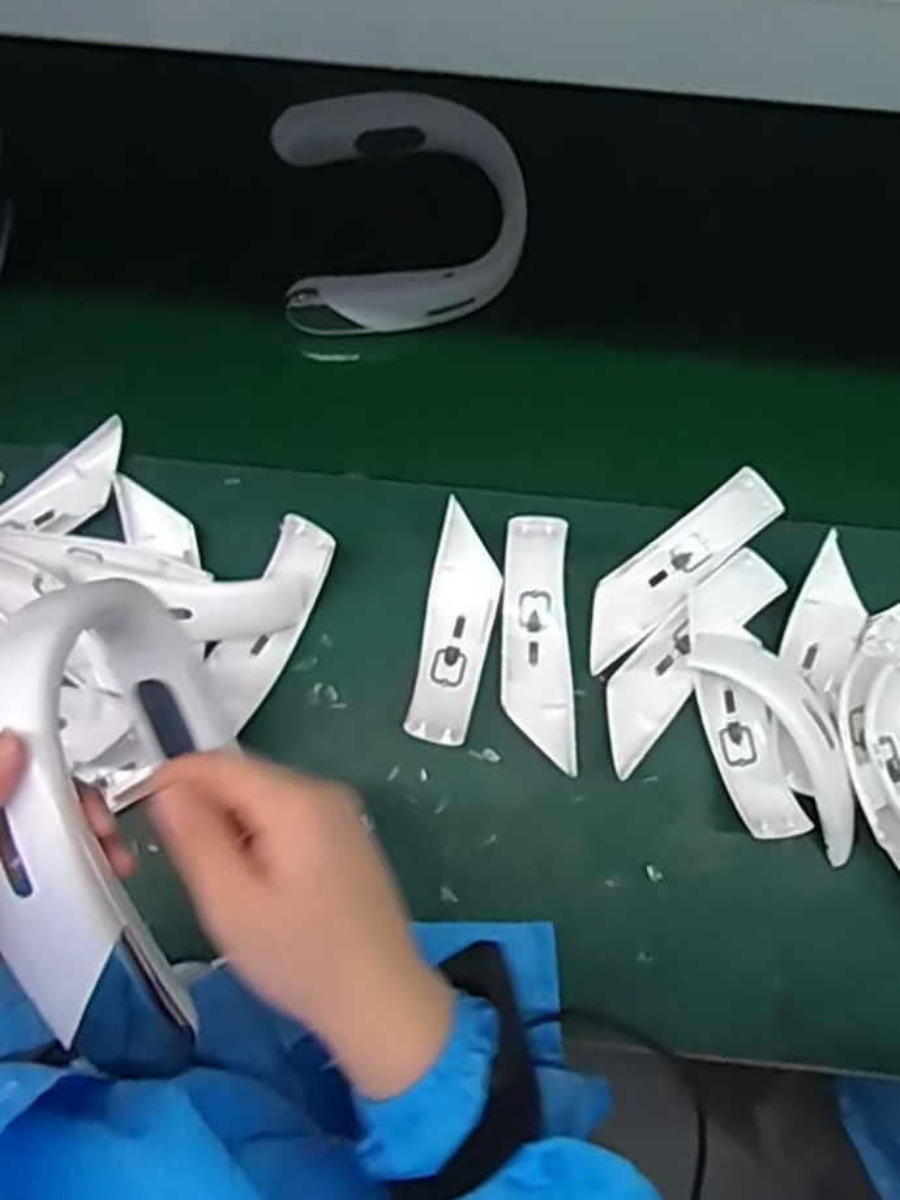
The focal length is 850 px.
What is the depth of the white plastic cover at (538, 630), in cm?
60.8
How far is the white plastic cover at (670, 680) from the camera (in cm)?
60.9
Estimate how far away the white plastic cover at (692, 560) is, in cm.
62.8
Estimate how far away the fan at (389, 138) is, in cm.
69.7
